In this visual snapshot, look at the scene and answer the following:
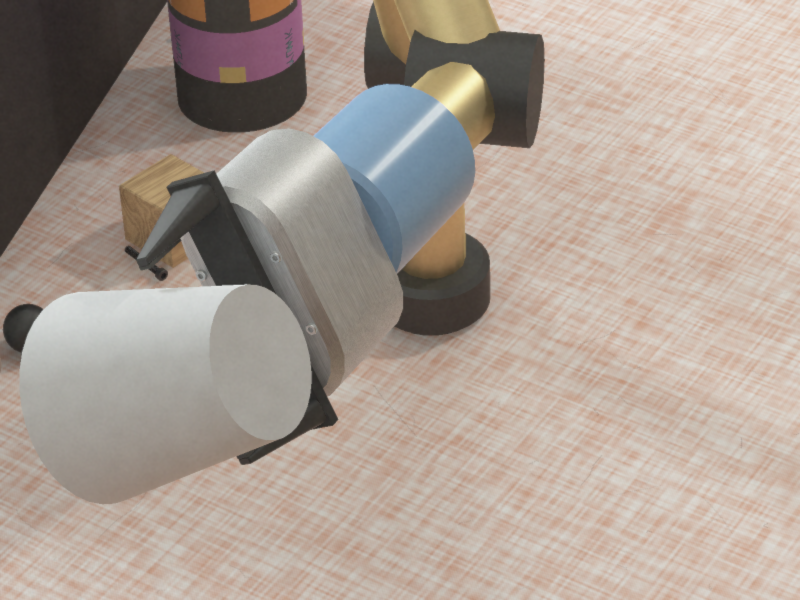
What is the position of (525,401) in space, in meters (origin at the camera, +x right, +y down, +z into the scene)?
(0.073, 0.059, 1.506)

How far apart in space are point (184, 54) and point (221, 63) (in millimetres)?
29

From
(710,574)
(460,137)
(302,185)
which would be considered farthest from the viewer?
(710,574)

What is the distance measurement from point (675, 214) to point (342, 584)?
380 mm

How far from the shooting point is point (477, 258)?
1.555 meters

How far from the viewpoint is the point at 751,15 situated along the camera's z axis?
5.952 ft

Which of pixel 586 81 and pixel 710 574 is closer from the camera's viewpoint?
pixel 710 574

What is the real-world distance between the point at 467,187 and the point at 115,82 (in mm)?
661

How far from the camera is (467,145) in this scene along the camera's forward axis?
45.45 inches

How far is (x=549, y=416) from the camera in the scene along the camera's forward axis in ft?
4.907

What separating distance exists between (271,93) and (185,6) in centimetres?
8.4

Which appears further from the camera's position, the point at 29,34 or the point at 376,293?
the point at 29,34

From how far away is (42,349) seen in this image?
39.86 inches

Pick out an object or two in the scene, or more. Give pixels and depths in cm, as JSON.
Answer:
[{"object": "bolt", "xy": [156, 270], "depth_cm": 160.3}]

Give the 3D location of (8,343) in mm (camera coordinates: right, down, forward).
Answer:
(-233, 26, 1544)

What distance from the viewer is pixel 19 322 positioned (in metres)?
1.535

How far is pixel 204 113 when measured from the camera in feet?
5.650

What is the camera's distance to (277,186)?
1.058 m
